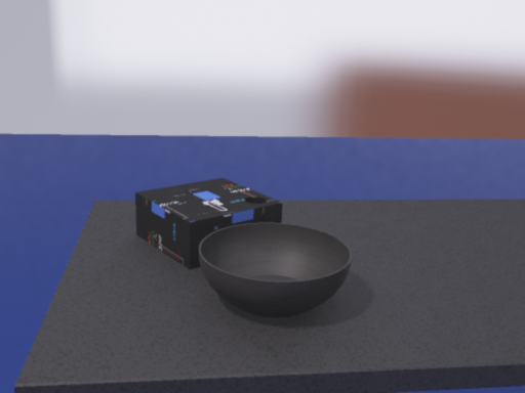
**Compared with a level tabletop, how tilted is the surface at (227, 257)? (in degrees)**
57

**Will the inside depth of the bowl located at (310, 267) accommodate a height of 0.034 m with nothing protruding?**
Yes

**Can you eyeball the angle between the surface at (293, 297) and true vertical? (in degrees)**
17

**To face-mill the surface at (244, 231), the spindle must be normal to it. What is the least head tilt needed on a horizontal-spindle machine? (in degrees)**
6

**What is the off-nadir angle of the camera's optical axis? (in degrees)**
73

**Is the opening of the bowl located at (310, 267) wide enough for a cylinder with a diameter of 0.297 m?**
No

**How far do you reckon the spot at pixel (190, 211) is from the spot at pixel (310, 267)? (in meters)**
0.184

